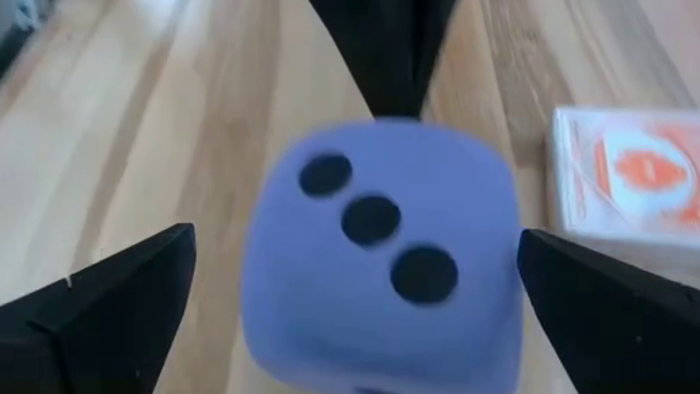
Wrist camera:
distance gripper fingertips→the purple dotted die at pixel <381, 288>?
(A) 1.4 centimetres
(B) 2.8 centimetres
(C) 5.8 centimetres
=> A
